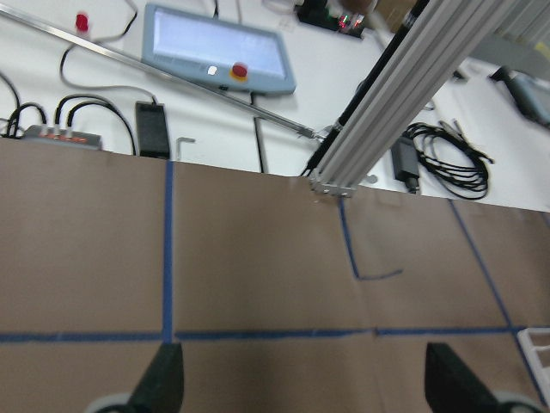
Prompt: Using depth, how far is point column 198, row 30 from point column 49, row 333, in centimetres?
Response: 63.8 cm.

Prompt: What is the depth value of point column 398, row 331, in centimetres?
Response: 51.0 cm.

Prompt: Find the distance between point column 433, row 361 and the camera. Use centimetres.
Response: 13.9 cm.

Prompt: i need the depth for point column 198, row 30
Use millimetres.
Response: 796 mm.

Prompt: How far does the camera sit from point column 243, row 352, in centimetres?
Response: 42.4 cm.

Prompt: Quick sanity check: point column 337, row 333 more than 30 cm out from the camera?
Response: Yes.

